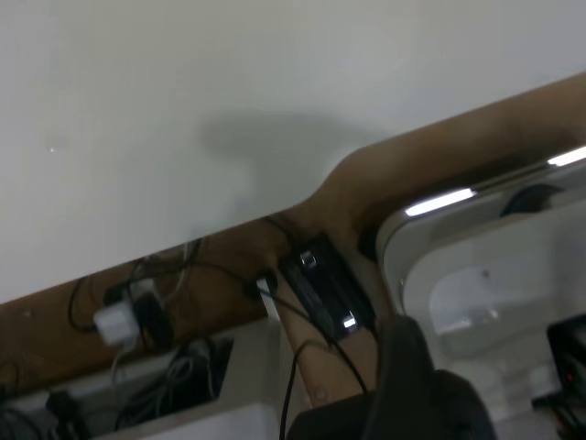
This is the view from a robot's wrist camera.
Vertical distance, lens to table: 43 centimeters.
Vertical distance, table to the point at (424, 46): 0 centimeters.
